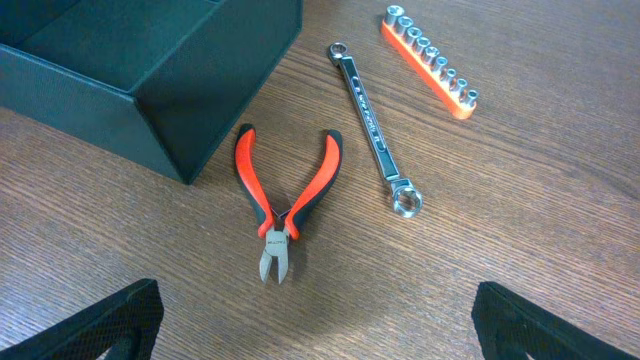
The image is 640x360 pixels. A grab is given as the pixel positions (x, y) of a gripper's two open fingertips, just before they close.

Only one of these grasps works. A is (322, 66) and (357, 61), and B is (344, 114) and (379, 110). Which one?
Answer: B

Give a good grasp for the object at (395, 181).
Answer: [[345, 122], [384, 115]]

